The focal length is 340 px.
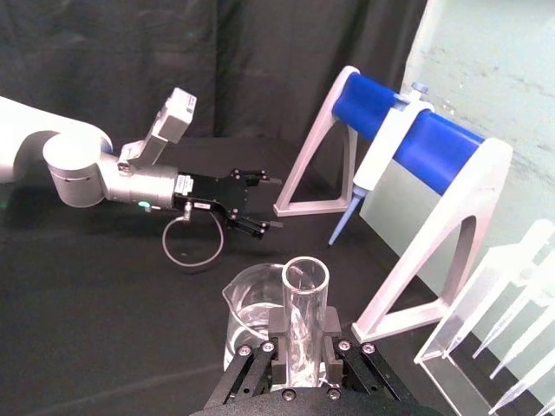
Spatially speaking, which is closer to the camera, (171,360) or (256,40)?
(171,360)

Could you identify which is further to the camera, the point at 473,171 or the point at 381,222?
the point at 381,222

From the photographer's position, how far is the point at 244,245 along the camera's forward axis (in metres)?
0.562

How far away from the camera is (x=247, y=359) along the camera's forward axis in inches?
5.18

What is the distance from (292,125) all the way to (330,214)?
1.212 ft

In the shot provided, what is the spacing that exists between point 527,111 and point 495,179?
437 mm

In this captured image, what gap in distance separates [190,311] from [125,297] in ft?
0.280

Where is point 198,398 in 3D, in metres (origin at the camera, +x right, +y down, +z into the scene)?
(-0.081, 0.196, 0.351)

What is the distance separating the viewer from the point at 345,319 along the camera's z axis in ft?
1.559

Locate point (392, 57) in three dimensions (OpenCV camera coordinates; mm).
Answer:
(291, -382, 856)

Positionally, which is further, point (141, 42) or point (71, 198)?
point (141, 42)

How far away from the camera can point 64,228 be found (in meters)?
0.521

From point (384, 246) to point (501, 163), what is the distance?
1.048 feet

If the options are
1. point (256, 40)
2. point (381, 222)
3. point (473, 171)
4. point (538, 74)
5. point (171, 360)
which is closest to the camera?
point (473, 171)

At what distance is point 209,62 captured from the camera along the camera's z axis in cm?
78.1

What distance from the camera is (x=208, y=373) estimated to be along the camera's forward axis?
0.374 metres

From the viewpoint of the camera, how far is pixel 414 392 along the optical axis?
1.298ft

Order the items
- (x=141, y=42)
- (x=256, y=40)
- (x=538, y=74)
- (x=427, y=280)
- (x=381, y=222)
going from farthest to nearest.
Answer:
(x=381, y=222)
(x=427, y=280)
(x=256, y=40)
(x=141, y=42)
(x=538, y=74)

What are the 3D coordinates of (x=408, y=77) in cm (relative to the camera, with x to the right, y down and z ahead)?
(34.1, -34.2, 88.3)

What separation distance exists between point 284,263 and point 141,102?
1.705 feet

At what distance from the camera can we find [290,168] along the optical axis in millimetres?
824

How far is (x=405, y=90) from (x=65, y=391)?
0.926m

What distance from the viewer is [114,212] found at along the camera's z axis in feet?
1.877
